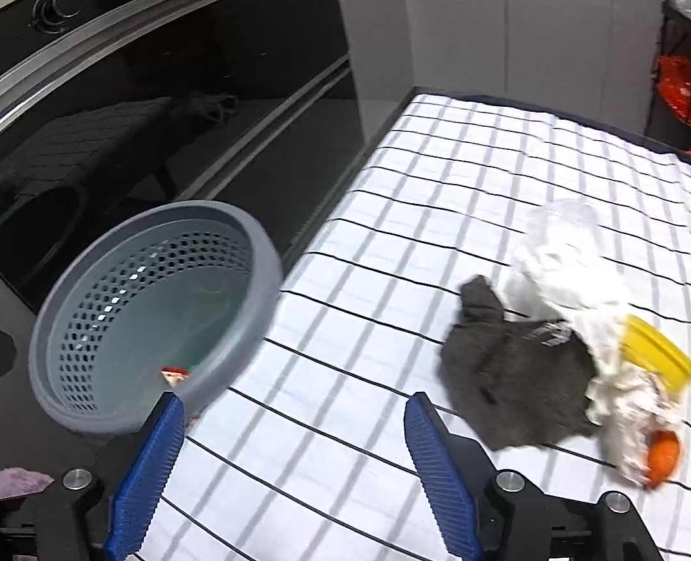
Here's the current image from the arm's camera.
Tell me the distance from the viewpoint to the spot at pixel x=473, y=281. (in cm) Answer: 26.7 centimetres
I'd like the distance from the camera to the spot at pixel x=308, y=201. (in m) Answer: 0.903 metres
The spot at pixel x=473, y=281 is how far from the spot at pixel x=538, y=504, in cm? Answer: 21.3 centimetres
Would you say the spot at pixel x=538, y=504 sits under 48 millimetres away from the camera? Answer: nope
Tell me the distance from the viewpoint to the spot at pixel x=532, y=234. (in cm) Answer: 27.7 centimetres
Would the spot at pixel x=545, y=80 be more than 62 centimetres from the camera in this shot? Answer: yep
